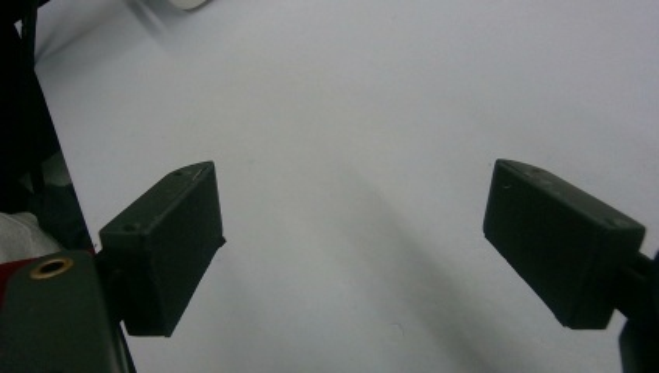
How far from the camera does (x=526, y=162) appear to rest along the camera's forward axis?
0.16 metres

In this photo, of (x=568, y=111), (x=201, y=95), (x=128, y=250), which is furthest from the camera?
(x=201, y=95)

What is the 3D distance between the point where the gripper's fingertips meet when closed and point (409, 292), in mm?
55

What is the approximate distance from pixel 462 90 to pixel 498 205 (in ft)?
0.38

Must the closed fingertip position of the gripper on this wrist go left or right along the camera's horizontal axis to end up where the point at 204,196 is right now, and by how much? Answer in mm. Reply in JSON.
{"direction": "left", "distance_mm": 43}

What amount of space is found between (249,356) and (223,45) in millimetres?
241

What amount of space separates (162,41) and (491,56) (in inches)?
11.07

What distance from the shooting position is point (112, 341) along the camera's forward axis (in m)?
0.05

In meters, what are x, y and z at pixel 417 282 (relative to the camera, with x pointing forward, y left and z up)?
(0.144, -0.038, -0.041)

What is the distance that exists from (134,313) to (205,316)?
98 mm

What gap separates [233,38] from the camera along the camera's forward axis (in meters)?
0.28

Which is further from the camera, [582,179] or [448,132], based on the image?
[448,132]

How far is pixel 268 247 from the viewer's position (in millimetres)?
171

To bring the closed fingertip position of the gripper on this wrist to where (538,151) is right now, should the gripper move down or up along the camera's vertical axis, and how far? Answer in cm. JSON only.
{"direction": "up", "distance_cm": 2.3}

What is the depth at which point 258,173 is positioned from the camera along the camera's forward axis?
199mm

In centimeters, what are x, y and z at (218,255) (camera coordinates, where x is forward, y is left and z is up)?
(17.7, 5.8, -3.6)

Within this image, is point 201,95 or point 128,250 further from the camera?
point 201,95

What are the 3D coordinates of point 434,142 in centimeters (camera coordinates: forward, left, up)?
(17.9, -5.6, 2.3)

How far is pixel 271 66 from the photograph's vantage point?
0.820 feet

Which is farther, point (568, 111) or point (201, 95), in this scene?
point (201, 95)

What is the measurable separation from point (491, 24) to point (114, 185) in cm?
27.0

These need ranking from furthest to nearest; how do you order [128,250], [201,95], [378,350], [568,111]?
[201,95] > [568,111] > [378,350] > [128,250]

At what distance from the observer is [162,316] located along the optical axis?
7.2 centimetres

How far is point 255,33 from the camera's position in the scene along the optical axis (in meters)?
0.28

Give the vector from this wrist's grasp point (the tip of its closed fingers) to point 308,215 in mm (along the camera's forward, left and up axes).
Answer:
(63, 19, -9)

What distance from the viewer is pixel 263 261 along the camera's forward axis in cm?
16.8

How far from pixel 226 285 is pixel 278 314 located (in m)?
0.03
